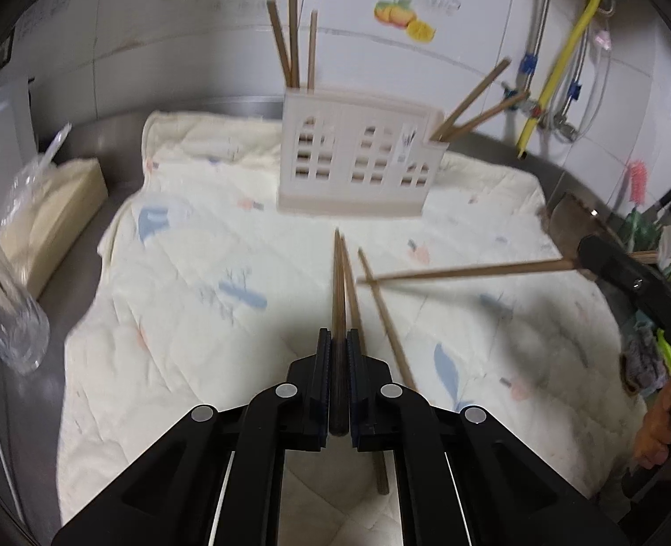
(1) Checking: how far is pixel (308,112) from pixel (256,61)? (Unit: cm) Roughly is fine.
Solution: Close to 17 cm.
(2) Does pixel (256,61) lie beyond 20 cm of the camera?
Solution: Yes.
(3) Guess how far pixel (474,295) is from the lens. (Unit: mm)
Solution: About 259 mm.
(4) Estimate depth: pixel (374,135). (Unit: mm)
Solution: I'd say 249 mm.
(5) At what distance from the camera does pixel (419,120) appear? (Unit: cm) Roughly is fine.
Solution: 24 cm from the camera.
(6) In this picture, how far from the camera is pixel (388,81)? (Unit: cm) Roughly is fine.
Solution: I'd estimate 33 cm.
